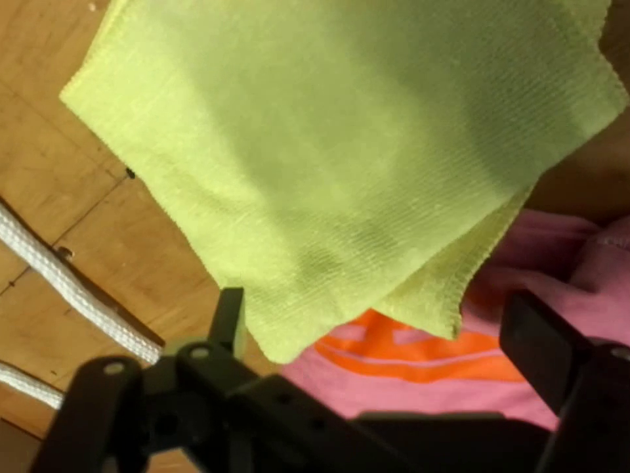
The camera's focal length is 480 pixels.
- Depth estimate for the yellow cloth at (321, 151), please. Use centimeters.
- Approx. 17.9 cm.
- what's the gap in depth from the surface at (238, 309) to the surface at (287, 160)
Use centimeters.
- Approx. 4.4 cm.
- Which is closer to where the photo was taken from, the surface at (233, 236) or the surface at (434, 245)?
- The surface at (434, 245).
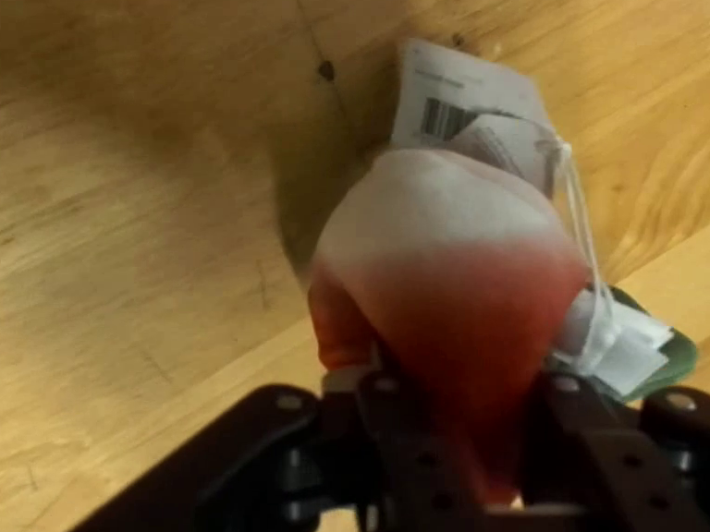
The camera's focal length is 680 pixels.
- Depth estimate for the plush toy at (454, 270), please. Use centimeters.
- Approx. 14.2 cm.
- Which is closer to where the photo was taken from, the surface at (132, 518) or the surface at (97, 400)?
- The surface at (132, 518).
